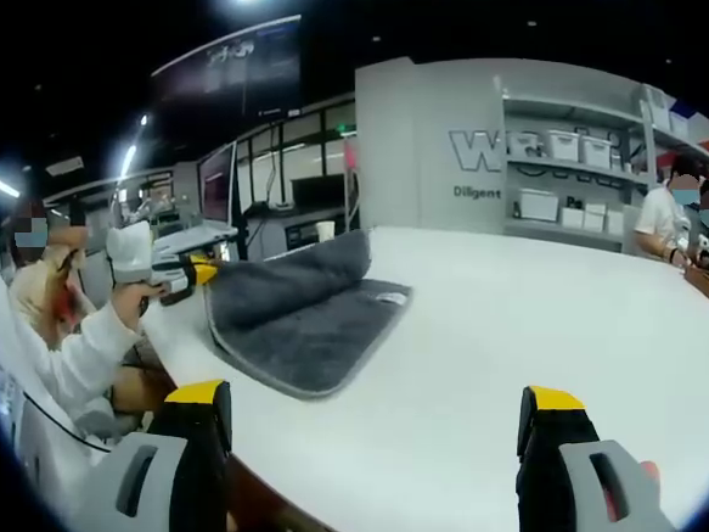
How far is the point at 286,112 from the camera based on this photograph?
579mm

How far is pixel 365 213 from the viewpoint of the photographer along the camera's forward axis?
10.245 ft

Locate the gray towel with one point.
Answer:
(299,308)

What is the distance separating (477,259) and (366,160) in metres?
2.531

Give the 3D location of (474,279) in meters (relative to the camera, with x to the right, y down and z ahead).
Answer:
(0.286, 0.031, 0.565)

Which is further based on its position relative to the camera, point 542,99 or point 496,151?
point 496,151

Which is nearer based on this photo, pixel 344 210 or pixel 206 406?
pixel 206 406

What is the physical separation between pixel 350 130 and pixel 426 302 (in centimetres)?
356.2

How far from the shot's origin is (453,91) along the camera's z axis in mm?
2246

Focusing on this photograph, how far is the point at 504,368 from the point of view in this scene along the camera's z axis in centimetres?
26.5

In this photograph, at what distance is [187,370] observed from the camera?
28.8 cm

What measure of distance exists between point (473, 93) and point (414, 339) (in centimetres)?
294.3

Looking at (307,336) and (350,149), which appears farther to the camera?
(350,149)

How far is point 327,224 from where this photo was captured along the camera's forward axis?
3.170ft

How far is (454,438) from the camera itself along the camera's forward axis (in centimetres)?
18.4

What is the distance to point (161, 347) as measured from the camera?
33.5 centimetres

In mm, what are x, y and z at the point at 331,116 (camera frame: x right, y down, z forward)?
(-379, -2297, 3464)

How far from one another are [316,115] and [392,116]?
1605 mm
